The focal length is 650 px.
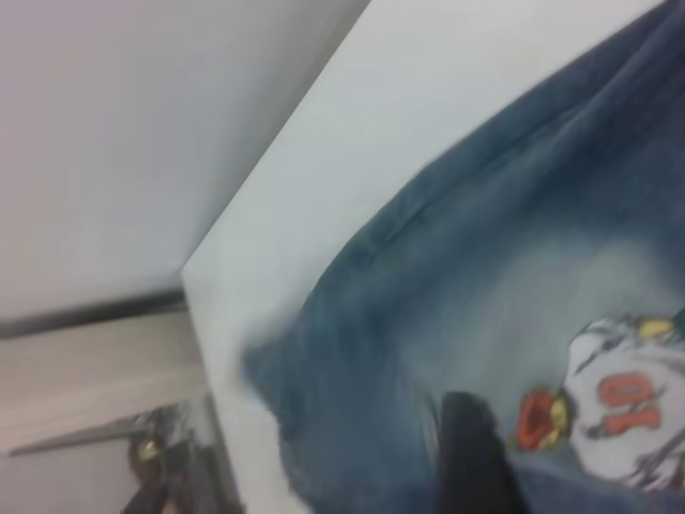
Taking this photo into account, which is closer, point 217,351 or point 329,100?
point 329,100

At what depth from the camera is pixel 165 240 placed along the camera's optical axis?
0.72 m

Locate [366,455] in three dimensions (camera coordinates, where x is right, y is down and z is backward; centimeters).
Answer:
(2.0, 12.8, -43.4)

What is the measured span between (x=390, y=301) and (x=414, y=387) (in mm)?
51

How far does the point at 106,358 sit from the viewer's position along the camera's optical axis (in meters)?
0.87

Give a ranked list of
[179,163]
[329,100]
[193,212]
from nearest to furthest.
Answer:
[329,100]
[179,163]
[193,212]

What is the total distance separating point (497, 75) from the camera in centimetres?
26.5

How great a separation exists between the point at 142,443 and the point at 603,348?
2.46 m

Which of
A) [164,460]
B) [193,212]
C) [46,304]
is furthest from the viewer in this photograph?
[164,460]

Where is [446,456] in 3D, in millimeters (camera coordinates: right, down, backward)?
(17, 30, -101)

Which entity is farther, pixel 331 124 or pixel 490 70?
pixel 331 124

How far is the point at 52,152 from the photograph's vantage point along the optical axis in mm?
455

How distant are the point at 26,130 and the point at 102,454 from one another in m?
2.44

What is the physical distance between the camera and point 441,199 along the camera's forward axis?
0.32m

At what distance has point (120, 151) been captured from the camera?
0.48m

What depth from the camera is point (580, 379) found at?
262mm

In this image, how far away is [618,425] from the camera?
0.816ft

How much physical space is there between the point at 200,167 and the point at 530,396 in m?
0.36

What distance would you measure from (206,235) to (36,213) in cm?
21.7

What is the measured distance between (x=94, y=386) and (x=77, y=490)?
2.00 meters

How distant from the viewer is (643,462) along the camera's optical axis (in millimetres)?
240

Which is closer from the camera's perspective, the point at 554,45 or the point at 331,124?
the point at 554,45

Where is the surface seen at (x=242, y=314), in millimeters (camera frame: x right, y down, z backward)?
(-95, 52, -654)
